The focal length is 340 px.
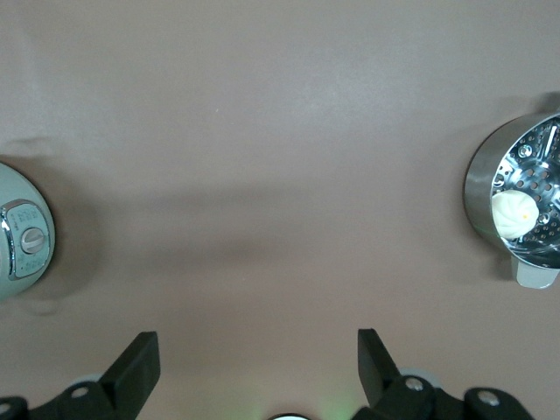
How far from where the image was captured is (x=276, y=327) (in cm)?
62.2

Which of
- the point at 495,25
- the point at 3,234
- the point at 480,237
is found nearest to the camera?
the point at 3,234

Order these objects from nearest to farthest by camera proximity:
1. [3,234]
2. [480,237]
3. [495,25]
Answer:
[3,234] → [495,25] → [480,237]

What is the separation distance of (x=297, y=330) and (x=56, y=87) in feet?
1.92

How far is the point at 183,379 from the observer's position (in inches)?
25.63

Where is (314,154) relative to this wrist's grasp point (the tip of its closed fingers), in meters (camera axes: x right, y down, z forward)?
(0.064, -0.153, 0.393)

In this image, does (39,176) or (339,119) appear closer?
(339,119)

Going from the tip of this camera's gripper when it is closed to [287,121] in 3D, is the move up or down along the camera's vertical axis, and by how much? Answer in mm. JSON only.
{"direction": "up", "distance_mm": 206}

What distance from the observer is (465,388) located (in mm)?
637

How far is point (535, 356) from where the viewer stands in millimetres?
620

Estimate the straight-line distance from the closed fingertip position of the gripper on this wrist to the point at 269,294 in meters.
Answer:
0.46

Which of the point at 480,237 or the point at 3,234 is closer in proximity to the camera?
the point at 3,234

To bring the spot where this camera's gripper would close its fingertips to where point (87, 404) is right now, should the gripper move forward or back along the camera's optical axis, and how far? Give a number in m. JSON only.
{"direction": "back", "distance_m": 0.067}

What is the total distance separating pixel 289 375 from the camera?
2.106ft

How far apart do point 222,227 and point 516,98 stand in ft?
1.70

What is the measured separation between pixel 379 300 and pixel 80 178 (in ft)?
1.86

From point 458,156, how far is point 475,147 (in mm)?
30

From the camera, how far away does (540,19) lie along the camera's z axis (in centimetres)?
50.4

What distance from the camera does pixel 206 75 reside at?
539mm

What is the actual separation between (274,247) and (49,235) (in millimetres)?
370

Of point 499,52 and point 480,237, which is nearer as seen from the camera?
point 499,52

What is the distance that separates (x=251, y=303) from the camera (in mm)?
614

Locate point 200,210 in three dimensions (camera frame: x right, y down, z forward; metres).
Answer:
(-0.140, -0.002, 0.583)

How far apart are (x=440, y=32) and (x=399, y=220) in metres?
0.30

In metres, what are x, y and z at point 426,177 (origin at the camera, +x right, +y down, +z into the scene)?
(0.239, -0.057, 0.558)

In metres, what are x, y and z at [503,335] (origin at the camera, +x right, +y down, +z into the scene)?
(0.404, 0.227, 0.613)

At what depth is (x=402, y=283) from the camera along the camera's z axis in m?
0.60
